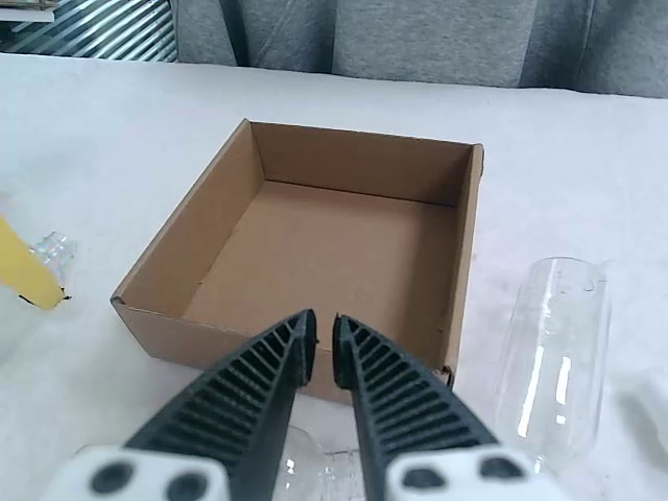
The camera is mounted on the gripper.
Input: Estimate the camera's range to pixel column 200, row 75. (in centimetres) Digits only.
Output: 44.6
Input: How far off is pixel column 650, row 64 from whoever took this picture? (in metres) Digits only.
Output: 0.412
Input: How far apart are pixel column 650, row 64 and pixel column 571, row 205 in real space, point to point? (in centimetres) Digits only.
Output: 20.4
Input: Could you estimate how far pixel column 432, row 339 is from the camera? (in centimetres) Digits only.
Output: 24.5
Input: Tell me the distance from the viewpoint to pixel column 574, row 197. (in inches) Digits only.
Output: 12.5
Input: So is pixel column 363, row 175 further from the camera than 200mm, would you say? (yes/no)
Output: Yes.
